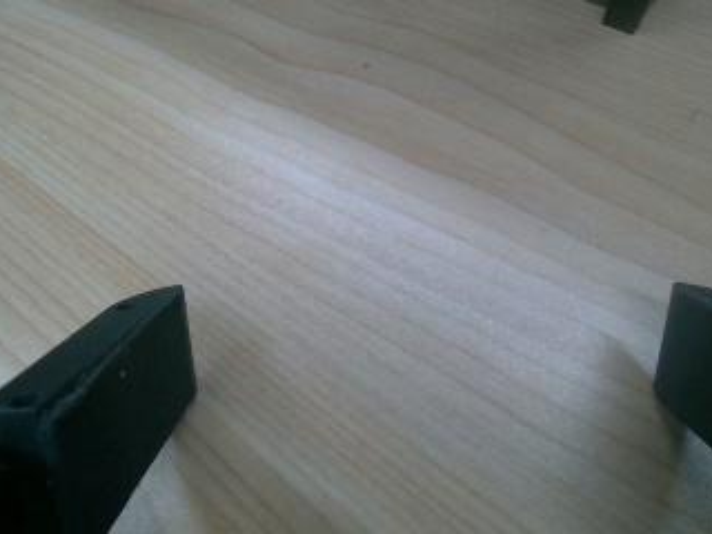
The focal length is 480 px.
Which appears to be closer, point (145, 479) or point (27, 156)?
point (145, 479)

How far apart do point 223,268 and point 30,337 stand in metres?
0.041

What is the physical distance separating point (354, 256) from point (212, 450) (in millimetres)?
48

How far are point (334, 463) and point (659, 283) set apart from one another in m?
0.079

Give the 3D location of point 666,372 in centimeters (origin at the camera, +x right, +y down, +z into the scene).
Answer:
(5.4, 1.8, 8.2)

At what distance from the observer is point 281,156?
12.2 cm

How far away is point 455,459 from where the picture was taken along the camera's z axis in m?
0.088

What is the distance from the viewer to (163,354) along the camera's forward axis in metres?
0.073

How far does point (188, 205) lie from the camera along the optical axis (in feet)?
0.381

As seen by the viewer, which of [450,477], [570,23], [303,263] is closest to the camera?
[450,477]

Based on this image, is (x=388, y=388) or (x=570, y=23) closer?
(x=388, y=388)

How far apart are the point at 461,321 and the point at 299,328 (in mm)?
34

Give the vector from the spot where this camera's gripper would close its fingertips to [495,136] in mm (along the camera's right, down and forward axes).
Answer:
(23, -42, 12)

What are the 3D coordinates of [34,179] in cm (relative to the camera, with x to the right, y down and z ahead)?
(-7.9, -2.2, 12.1)

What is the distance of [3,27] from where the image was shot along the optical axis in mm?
149

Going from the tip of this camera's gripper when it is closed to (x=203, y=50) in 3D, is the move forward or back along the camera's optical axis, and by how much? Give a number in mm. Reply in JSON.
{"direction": "forward", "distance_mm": 30}

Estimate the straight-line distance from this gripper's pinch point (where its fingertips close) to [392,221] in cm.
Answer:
2.0

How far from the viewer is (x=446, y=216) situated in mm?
113

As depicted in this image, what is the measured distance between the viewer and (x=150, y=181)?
0.120m

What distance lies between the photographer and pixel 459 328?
100 mm

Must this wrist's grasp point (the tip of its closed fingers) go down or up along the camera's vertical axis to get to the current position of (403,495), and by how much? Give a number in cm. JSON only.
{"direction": "down", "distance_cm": 3.2}

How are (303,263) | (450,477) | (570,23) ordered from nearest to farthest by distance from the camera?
(450,477) → (303,263) → (570,23)

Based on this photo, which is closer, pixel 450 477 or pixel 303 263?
pixel 450 477

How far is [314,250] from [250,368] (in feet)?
0.097

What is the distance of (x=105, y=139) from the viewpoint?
127mm

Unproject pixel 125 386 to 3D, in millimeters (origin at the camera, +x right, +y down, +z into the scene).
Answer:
(-30, 16, 65)

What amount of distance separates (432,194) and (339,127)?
1.24 inches
